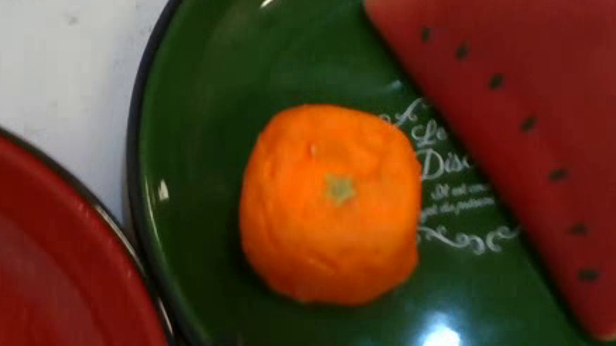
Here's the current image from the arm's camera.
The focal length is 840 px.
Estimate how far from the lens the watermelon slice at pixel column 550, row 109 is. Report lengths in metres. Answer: Around 0.285 metres.
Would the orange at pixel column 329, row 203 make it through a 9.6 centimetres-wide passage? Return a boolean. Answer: True
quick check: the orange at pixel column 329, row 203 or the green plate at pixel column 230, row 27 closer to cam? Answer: The orange, it seems.
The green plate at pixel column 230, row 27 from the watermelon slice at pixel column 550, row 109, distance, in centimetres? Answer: About 11.8 centimetres.
